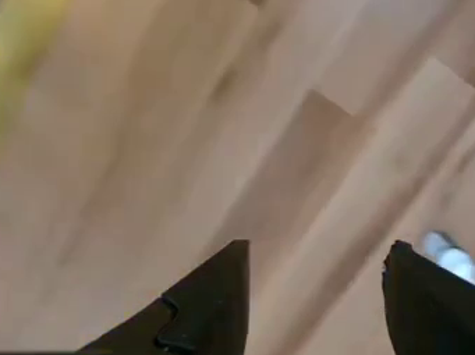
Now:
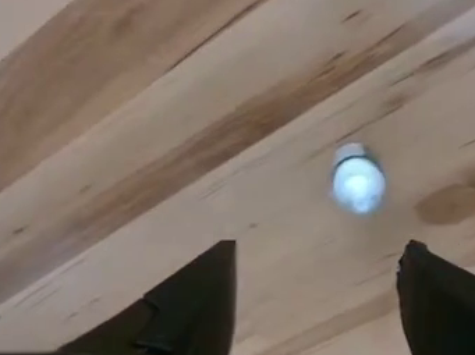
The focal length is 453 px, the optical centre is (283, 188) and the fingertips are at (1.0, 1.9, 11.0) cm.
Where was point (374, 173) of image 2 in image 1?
[451, 246]
